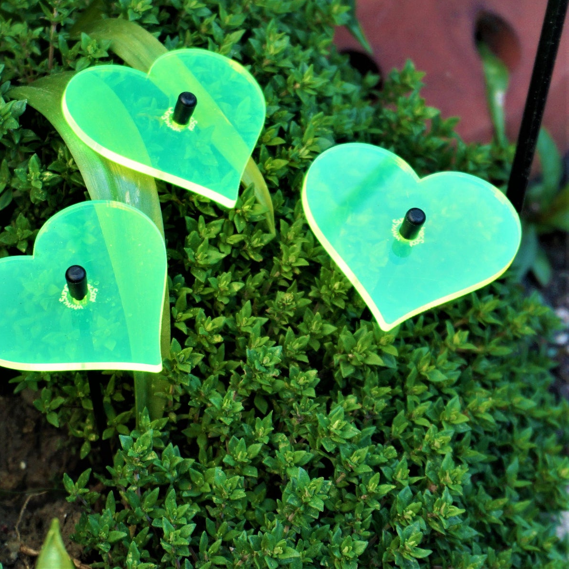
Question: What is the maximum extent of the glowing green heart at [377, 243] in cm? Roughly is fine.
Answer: 8

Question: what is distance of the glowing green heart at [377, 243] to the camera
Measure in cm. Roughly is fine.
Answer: 40

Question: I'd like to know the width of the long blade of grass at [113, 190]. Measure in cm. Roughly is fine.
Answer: 2

